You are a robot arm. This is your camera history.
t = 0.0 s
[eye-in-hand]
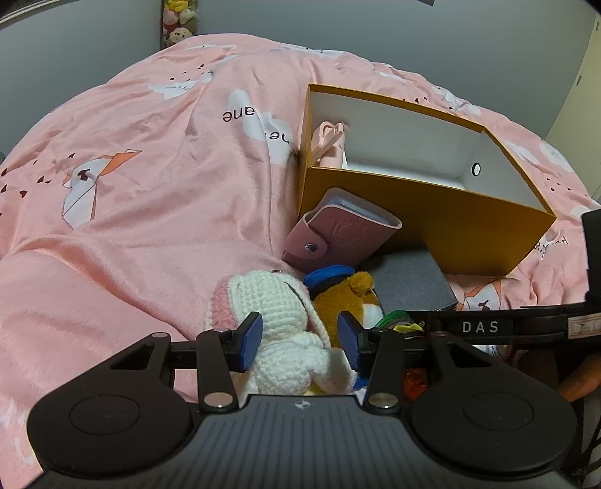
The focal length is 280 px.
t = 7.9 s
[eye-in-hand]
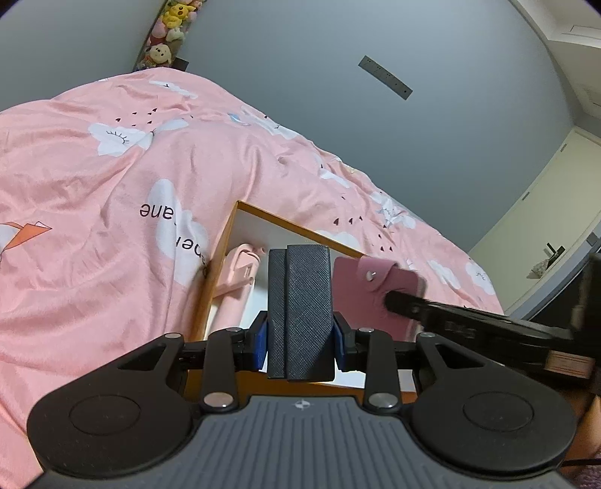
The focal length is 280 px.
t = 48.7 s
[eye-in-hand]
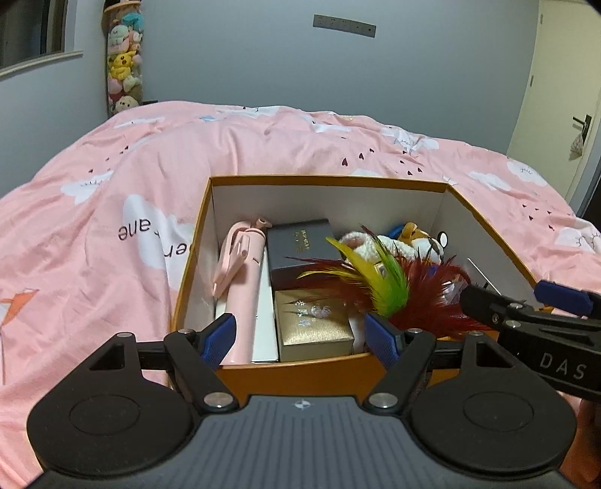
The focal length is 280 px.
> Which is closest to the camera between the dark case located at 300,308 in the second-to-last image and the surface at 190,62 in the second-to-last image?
the dark case located at 300,308 in the second-to-last image
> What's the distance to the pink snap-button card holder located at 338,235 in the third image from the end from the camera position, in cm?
22.6cm
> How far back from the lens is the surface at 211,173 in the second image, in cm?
40.7cm
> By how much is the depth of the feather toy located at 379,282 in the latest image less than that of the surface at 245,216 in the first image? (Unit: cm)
5.4cm
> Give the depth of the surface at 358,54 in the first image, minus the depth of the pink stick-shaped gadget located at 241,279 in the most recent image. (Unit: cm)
135.7cm
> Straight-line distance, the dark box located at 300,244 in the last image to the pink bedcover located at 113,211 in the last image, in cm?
22.9cm
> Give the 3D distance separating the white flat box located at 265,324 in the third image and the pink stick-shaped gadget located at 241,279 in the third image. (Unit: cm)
4.8cm
